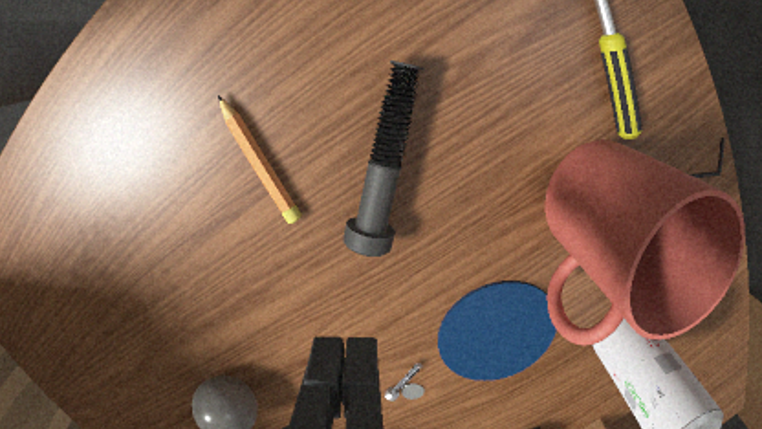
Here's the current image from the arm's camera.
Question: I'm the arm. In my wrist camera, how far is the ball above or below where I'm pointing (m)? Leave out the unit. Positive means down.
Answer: +0.147

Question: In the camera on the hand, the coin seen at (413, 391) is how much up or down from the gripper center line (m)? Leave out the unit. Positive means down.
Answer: +0.162

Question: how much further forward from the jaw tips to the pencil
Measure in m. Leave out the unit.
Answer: 0.131

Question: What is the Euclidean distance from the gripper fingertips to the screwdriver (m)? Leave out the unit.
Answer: 0.226

